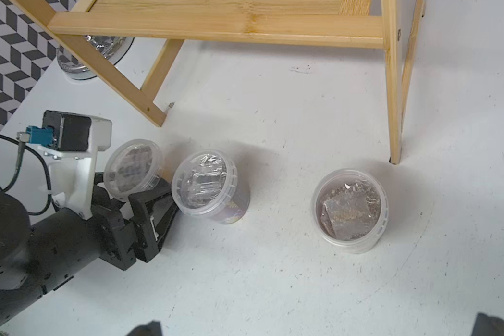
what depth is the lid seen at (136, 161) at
Approximately 36.0 centimetres.

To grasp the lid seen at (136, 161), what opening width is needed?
It's about 7.0 centimetres across.

